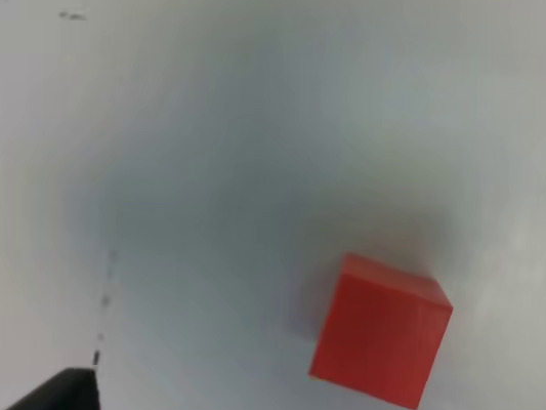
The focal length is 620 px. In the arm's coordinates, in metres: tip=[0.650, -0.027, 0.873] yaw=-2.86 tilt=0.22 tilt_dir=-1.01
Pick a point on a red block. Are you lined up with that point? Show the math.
Red block: pixel (388, 315)
Going straight down, the gripper lands at: (350, 266)
Error right in the picture ≈ 0.013 m
Error up in the picture ≈ -0.015 m
Picture right, in the arm's axes = (cos(yaw), sin(yaw)) = (cos(-2.86), sin(-2.86)) = (-0.961, -0.278)
Picture up, in the arm's axes = (-sin(yaw), cos(yaw)) = (0.278, -0.961)
Move = error right × picture right + error up × picture up = 0.013 × (-0.961, -0.278) + (-0.015) × (0.278, -0.961) = (-0.017, 0.011) m
Goal = tip + move = (0.650, -0.027) + (-0.017, 0.011) = (0.633, -0.016) m
Length of the move = √((-0.017)² + 0.011²) = 0.02025 m
Lined up (within 0.02 m)? 0.02025 ≥ 0.02, so no
